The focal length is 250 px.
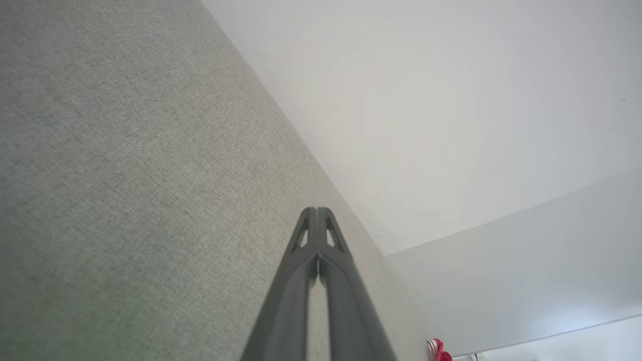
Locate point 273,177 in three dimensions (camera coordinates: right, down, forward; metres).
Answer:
(-0.057, -0.014, 0.282)

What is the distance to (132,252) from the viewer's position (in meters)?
0.14

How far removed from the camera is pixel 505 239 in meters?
0.78

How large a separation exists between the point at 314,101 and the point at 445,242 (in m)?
0.65

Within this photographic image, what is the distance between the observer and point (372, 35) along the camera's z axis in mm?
523

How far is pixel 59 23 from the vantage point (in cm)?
14.9

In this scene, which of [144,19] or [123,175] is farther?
[144,19]

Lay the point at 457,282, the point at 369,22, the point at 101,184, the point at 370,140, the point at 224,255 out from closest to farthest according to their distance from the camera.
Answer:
the point at 101,184 < the point at 224,255 < the point at 369,22 < the point at 370,140 < the point at 457,282

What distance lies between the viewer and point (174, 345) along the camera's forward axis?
0.14m

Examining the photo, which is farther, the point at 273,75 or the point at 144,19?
the point at 273,75

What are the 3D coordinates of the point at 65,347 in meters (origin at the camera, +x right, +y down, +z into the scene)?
(-0.115, 0.071, 0.100)

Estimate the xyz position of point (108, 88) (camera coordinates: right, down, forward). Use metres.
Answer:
(-0.147, -0.069, 0.161)

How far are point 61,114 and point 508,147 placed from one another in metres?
0.81

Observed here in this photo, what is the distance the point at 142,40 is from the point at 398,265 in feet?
3.08

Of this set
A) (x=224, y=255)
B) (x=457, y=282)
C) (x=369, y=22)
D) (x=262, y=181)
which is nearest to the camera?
(x=224, y=255)

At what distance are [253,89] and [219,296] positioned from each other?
0.29 metres

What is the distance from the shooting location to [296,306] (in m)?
0.06

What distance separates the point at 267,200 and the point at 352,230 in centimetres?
23.3

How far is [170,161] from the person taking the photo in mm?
178

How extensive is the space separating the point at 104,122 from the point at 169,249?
0.09 meters

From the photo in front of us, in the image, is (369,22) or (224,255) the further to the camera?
(369,22)

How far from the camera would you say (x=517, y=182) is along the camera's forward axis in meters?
0.68

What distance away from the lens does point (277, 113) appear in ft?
1.30
